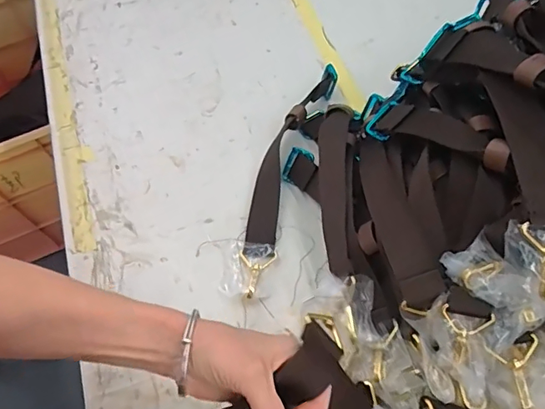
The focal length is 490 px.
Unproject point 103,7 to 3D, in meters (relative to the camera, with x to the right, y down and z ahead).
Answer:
(-0.269, -0.315, 0.789)

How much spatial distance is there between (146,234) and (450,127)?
356 mm

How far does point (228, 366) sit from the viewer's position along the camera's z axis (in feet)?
1.023

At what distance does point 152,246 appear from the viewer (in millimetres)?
568

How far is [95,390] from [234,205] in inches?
9.78

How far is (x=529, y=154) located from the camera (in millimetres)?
370

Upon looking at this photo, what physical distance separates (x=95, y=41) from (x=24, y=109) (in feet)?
2.307

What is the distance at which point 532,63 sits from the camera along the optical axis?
372 millimetres

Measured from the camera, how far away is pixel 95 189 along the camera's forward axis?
611 millimetres

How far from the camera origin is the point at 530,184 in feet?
1.191

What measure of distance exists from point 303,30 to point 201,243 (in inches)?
14.55

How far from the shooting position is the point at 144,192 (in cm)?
60.8

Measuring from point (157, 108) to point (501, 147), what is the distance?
18.19 inches

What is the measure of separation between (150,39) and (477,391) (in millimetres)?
639

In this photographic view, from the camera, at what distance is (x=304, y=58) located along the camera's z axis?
0.706 metres

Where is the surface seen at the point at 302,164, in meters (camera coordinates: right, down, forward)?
(0.036, -0.049, 0.590)

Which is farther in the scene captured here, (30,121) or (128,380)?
(30,121)

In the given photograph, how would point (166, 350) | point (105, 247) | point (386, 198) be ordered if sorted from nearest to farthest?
point (166, 350) → point (386, 198) → point (105, 247)

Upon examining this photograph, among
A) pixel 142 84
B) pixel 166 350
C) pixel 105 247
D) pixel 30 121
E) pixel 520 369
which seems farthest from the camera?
pixel 30 121

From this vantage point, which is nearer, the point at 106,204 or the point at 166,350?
the point at 166,350

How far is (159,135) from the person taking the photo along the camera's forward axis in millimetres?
651

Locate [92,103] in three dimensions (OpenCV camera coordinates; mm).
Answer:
(-252, -142, 688)
